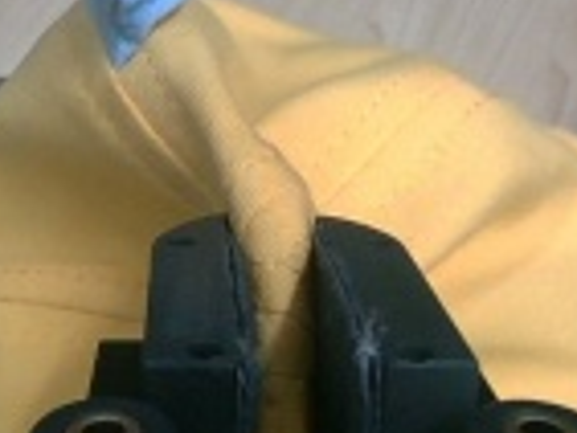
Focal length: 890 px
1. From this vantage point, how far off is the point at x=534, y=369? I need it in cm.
It's 13.3 cm away.
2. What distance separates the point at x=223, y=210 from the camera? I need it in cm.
11.7 cm.
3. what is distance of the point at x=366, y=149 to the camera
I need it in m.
The camera is 0.145 m from the point at x=366, y=149.
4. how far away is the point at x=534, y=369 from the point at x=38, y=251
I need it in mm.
It's about 78 mm.
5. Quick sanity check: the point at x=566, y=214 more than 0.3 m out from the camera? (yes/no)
No.
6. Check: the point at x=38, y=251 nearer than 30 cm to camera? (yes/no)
Yes.
